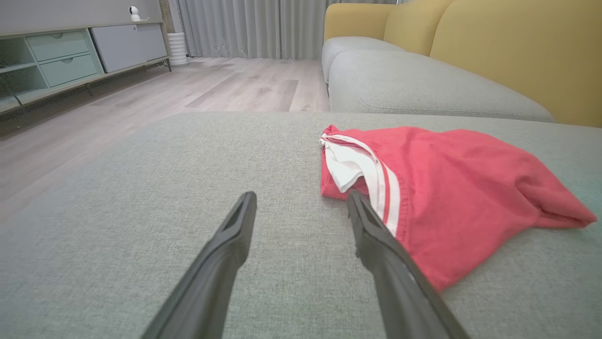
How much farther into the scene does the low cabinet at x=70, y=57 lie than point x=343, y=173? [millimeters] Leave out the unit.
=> 1234
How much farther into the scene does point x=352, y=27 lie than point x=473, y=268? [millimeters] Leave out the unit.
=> 2216
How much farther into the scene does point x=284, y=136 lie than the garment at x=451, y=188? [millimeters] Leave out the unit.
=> 138
